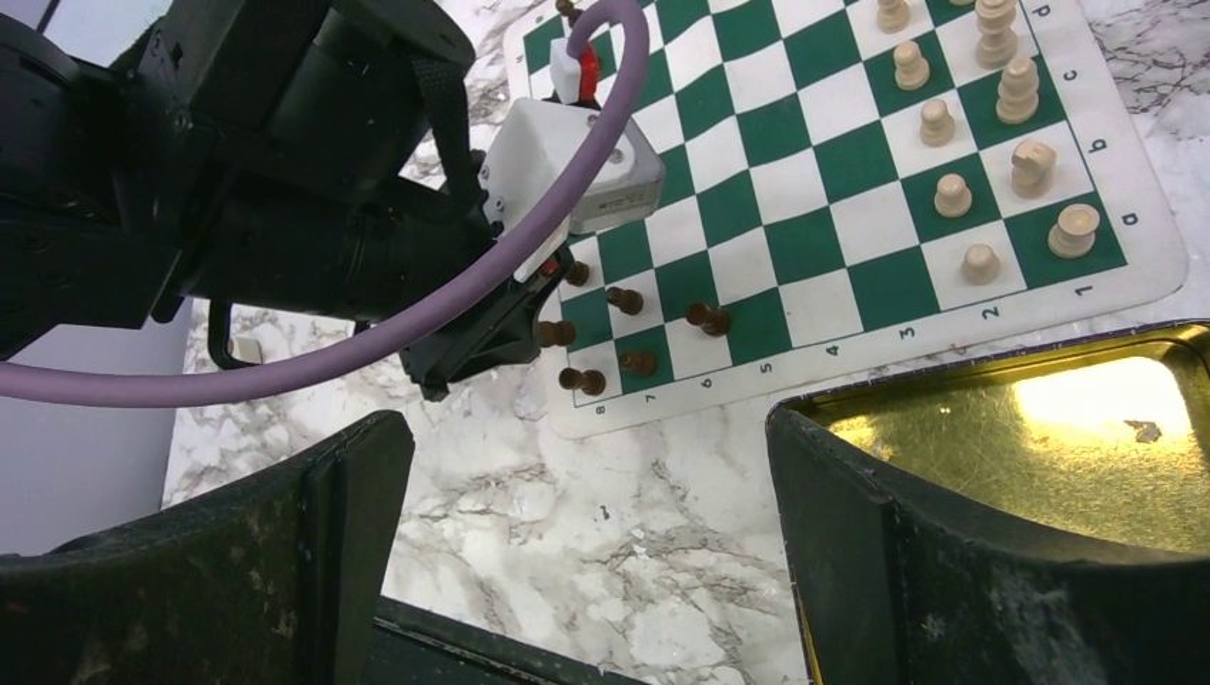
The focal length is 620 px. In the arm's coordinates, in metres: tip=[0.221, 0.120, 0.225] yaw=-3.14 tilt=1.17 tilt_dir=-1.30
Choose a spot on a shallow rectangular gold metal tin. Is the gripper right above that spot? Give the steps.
Shallow rectangular gold metal tin: pixel (1060, 428)
Where the gripper would land: (814, 455)
Gap right in the image ≈ 0.108 m
Gap up in the image ≈ 0.008 m
Image right, in the arm's axes = (cos(yaw), sin(yaw)) = (cos(-3.14), sin(-3.14)) = (-1.000, -0.002)
Image up, in the arm's axes = (-sin(yaw), cos(yaw)) = (0.002, -1.000)
Move = gap right * image right + gap up * image up = 0.108 * (-1.000, -0.002) + 0.008 * (0.002, -1.000) = (-0.108, -0.008) m
Goal = tip + move = (0.221, 0.120) + (-0.108, -0.008) = (0.113, 0.112) m
Length of the move = sqrt((-0.108)^2 + (-0.008)^2) = 0.108 m
Lined up (within 0.02 m)? 0.108 >= 0.02, so no
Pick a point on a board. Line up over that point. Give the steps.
Board: pixel (795, 236)
Where the gripper would land: (814, 455)
Gap right in the image ≈ 0.000 m
Gap up in the image ≈ 0.121 m
Image right, in the arm's axes = (cos(yaw), sin(yaw)) = (cos(-3.14), sin(-3.14)) = (-1.000, -0.002)
Image up, in the arm's axes = (-sin(yaw), cos(yaw)) = (0.002, -1.000)
Move = gap right * image right + gap up * image up = 0.000 * (-1.000, -0.002) + 0.121 * (0.002, -1.000) = (0.000, -0.121) m
Goal = tip + move = (0.221, 0.120) + (0.000, -0.121) = (0.221, -0.001) m
Length of the move = sqrt(0.000^2 + (-0.121)^2) = 0.121 m
Already lined up (within 0.02 m)? 0.121 >= 0.02, so no
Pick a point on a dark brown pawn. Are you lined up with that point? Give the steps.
Dark brown pawn: pixel (708, 317)
Where the gripper would land: (814, 455)
Gap right in the image ≈ -0.045 m
Gap up in the image ≈ 0.075 m
Image right, in the arm's axes = (cos(yaw), sin(yaw)) = (cos(-3.14), sin(-3.14)) = (-1.000, -0.002)
Image up, in the arm's axes = (-sin(yaw), cos(yaw)) = (0.002, -1.000)
Move = gap right * image right + gap up * image up = -0.045 * (-1.000, -0.002) + 0.075 * (0.002, -1.000) = (0.045, -0.075) m
Goal = tip + move = (0.221, 0.120) + (0.045, -0.075) = (0.266, 0.045) m
Length of the move = sqrt(0.045^2 + (-0.075)^2) = 0.087 m
Lined up (within 0.02 m)? 0.087 >= 0.02, so no
